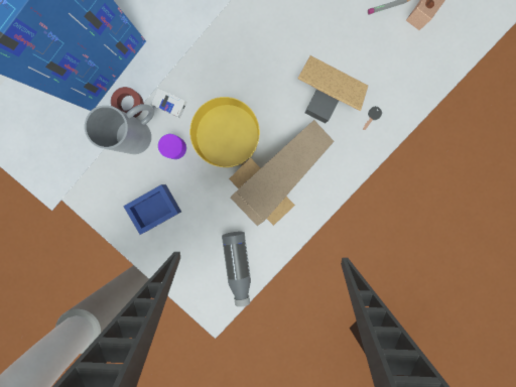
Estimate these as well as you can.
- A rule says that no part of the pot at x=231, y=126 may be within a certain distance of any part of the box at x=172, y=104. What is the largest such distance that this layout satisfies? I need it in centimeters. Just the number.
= 3.7
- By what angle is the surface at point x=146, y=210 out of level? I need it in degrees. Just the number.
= 0
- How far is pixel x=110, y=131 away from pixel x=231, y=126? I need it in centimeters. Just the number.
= 22.3
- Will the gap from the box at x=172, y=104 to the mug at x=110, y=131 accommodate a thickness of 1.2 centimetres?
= yep
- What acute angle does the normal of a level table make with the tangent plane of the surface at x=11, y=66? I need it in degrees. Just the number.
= 0
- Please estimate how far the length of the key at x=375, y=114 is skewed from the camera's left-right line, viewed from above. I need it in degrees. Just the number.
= 45
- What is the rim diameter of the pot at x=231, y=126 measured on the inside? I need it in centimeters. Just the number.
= 12.2
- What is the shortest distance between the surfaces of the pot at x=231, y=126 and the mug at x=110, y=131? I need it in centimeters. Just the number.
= 6.9
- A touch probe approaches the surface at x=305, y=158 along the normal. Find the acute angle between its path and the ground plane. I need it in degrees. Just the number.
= 50
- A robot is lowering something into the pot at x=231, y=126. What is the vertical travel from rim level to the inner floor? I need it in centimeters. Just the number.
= 4.4
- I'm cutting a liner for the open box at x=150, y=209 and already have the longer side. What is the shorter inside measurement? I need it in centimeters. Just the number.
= 4.5
